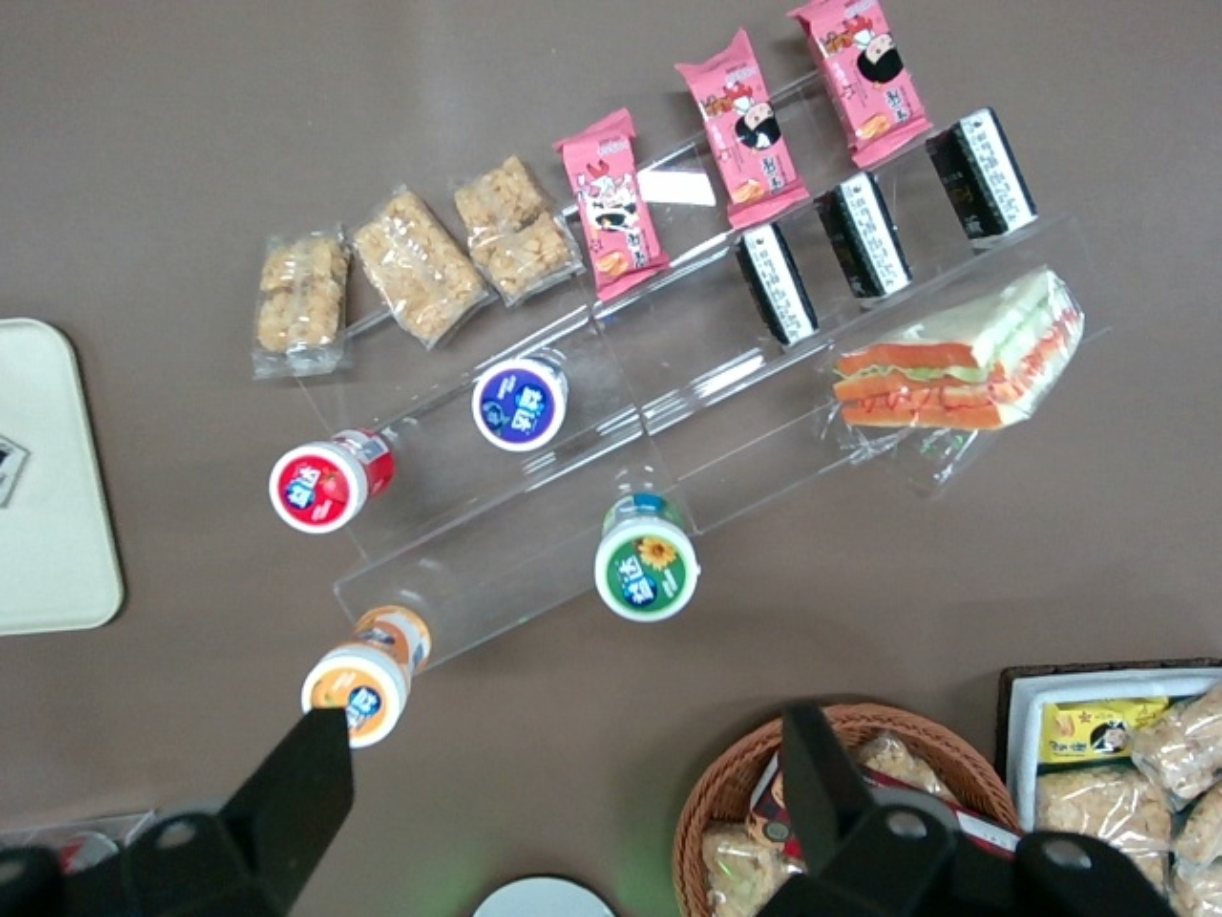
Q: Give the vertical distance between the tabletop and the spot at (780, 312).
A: Around 14.4 centimeters
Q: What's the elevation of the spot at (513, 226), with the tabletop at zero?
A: Around 3.8 centimeters
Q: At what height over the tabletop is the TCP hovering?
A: Around 46.4 centimeters
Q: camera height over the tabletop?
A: Around 60.8 centimeters
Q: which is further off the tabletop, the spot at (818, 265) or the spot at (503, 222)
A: The spot at (503, 222)
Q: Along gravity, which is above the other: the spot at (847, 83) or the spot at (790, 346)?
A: The spot at (790, 346)
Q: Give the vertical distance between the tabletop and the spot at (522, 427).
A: Around 17.0 centimeters
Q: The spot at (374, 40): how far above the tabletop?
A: Around 0.0 centimeters
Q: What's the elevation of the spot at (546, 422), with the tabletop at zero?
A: Around 17.0 centimeters
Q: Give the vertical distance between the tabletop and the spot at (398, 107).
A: Around 0.0 centimeters
